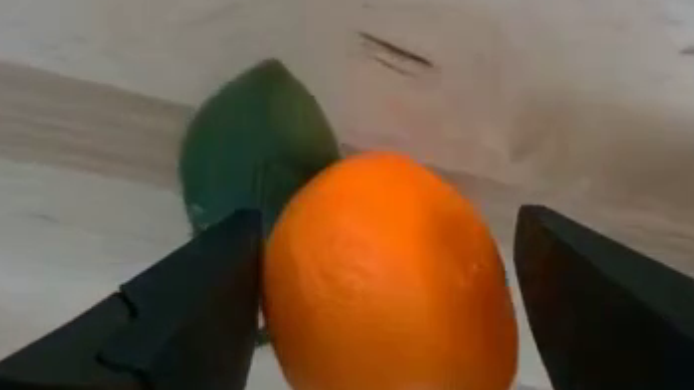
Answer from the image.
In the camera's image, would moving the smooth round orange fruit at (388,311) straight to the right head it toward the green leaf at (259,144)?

no

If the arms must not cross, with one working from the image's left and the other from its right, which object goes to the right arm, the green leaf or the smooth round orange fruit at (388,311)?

the smooth round orange fruit

